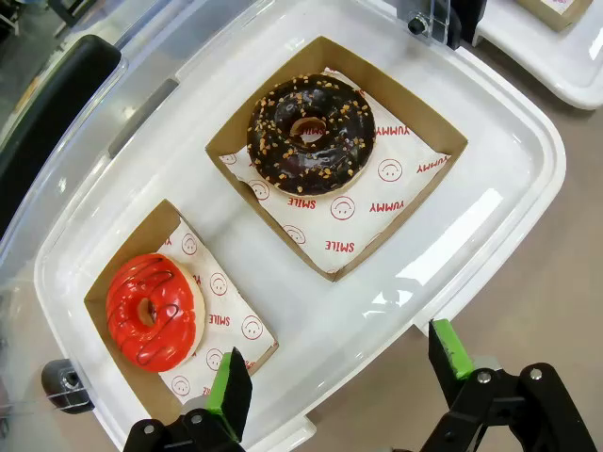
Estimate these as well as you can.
Which one is deeper in the image, the spot at <32, 282> or the red donut at <150, 311>?
The spot at <32, 282>.
How far away from the viewer does the chocolate donut at <311, 137> sit? No need to be exact.
0.24 m.
Depth reading at the spot at <527, 56>? No need to be exact.
0.21 m.
How far does the camera sit from the spot at <329, 330>? No need to be exact.
0.24 m.
How far is the spot at <423, 169> from where the picture was taken? No need to be exact.
0.23 m.
Length of the straight line joining the chocolate donut at <311, 137> and the spot at <423, 169>? No need to be exact.
0.08 m.
